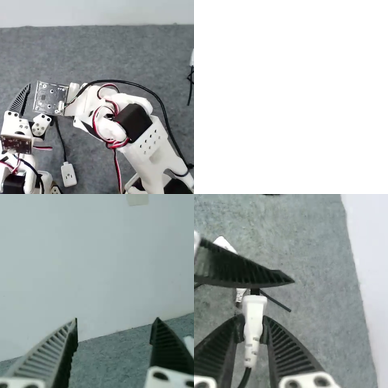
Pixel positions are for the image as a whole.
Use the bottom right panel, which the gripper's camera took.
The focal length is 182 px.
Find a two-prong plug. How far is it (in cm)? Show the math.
Position in the image: (253, 315)
Opposite edges: (246, 367), (255, 295)
Span in pixels = √((255 − 246)² + (367 − 295)²) = 73 px
True span ≈ 4.8 cm
Distance from the camera = focal length × true span / span in pixels = 182 × 4.8 / 73 = 12.0 cm
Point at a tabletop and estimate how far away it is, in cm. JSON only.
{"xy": [315, 255], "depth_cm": 41.7}
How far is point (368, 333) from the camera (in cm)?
47.4
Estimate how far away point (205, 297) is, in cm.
29.5
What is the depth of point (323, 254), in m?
0.430
